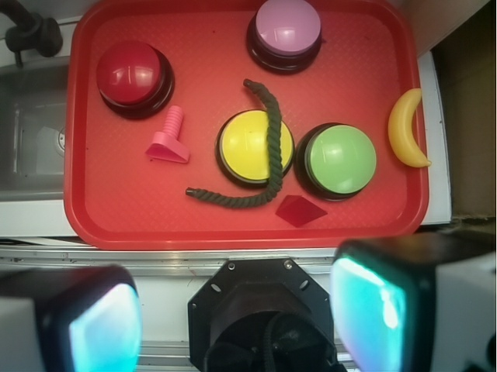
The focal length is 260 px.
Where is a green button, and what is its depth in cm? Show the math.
Pixel: (342, 159)
Edges: (307, 159), (376, 159)
Span in pixels = 376 - 307 = 69 px
Real span ≈ 7.3 cm
Depth = focal length * real span / span in pixels = 260 * 7.3 / 69 = 27.5 cm
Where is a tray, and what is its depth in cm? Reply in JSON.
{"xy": [102, 225], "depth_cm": 28.5}
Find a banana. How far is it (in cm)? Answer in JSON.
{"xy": [408, 129], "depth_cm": 28.6}
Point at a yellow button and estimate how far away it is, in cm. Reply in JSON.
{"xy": [255, 144], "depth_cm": 25.4}
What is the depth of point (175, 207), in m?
0.288
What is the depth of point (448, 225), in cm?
30.3
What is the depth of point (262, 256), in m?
0.278
